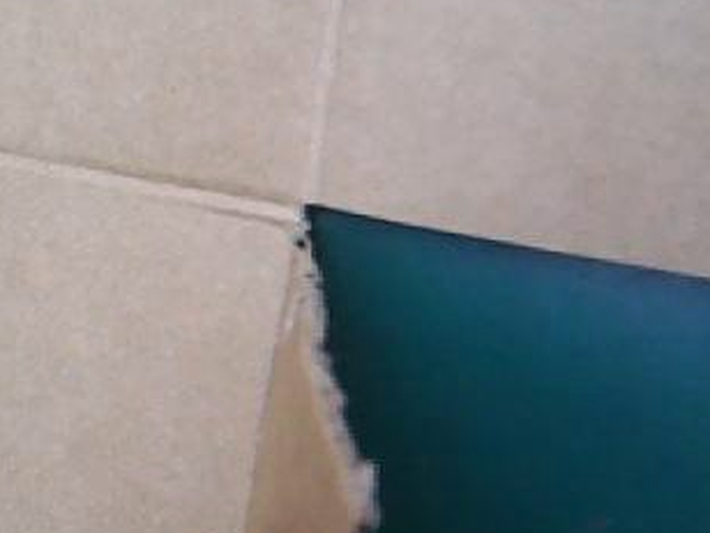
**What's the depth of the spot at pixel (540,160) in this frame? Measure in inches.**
The camera is 5.6 in from the spot at pixel (540,160).

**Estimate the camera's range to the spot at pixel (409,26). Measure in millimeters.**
Roughly 149 mm.

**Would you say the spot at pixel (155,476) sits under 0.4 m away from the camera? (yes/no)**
yes

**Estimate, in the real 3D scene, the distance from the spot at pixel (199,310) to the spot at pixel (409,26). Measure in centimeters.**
~4.9 cm

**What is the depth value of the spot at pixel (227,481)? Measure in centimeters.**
The camera is 16.0 cm from the spot at pixel (227,481).

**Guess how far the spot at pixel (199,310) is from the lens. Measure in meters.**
Maybe 0.163 m.

